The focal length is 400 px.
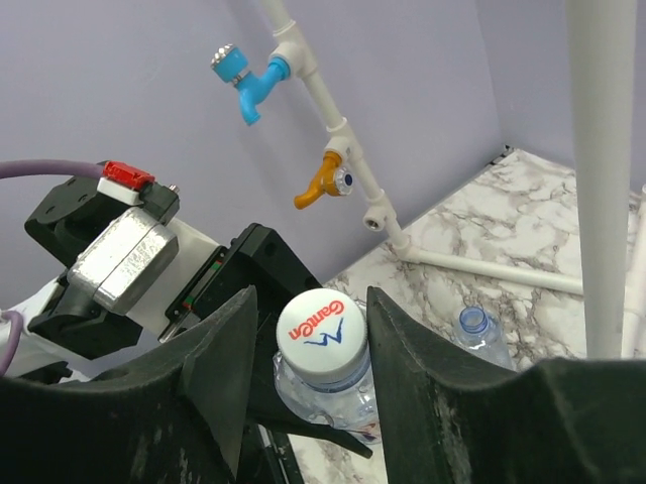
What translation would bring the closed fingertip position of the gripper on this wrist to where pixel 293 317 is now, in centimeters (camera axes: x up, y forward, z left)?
(-0.7, -0.6, 0.6)

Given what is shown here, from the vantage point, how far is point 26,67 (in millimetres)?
507

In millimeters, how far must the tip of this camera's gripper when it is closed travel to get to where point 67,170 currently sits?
135

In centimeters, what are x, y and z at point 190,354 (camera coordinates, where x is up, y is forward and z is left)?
(-2.4, 8.5, 2.9)

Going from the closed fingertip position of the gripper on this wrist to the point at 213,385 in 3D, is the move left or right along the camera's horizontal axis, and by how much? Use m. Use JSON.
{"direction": "left", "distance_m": 0.021}

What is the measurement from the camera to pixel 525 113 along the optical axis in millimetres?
782

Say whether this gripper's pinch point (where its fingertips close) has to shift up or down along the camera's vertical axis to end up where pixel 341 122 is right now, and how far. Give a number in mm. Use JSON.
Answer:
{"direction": "up", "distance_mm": 200}

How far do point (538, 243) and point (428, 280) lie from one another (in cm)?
19.9

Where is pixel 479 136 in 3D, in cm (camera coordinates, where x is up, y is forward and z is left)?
(23.9, 86.6, -33.8)

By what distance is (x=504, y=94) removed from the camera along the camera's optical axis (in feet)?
2.625

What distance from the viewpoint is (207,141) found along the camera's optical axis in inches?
25.23

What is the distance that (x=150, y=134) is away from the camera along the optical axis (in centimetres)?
60.2

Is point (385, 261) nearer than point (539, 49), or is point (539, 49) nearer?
point (539, 49)

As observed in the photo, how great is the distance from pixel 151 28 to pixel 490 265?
0.628m

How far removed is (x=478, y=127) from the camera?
0.852 m

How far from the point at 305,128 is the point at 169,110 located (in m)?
0.224

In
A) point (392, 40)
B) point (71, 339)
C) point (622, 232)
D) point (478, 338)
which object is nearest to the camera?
point (622, 232)

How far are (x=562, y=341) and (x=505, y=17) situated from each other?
54.3cm

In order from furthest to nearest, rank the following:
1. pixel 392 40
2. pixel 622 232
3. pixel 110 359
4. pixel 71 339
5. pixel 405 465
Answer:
pixel 110 359 → pixel 392 40 → pixel 71 339 → pixel 622 232 → pixel 405 465

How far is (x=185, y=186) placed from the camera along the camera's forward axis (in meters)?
0.661

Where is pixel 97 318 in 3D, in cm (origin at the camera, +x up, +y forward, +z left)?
(-5.4, 28.7, 16.7)

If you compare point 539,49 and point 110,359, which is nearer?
point 539,49

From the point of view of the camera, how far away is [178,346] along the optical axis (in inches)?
3.61

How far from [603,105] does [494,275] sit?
524 millimetres

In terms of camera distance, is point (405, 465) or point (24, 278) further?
point (24, 278)

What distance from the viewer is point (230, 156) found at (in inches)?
26.26

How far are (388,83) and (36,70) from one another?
0.536 metres
